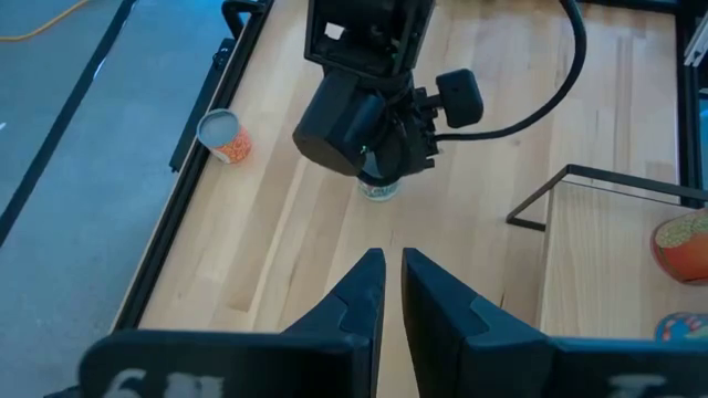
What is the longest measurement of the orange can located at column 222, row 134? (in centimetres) Roughly 8.6 centimetres.
